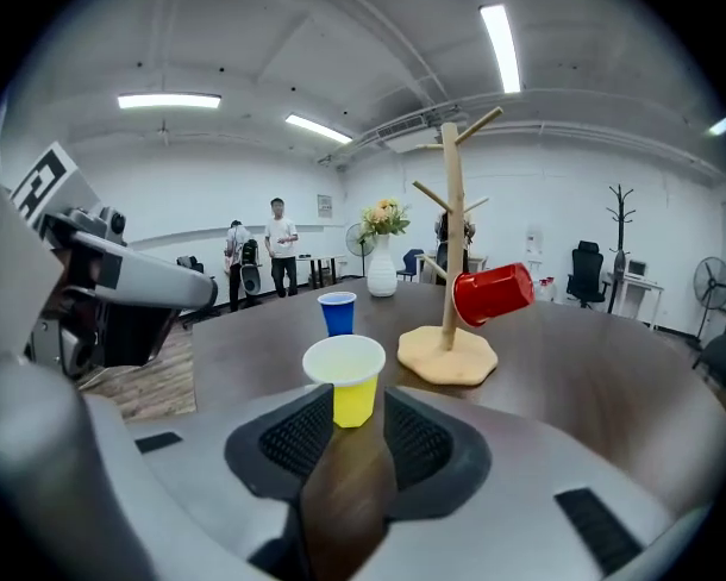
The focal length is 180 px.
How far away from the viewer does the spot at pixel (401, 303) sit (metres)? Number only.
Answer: 0.507
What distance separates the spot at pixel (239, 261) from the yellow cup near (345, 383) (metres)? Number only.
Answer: 2.916
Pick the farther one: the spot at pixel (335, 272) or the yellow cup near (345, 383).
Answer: spot at pixel (335, 272)
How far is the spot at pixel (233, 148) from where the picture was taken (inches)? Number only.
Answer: 91.1
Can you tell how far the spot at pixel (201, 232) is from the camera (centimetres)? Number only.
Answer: 234.3
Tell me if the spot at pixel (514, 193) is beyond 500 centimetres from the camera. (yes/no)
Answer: No
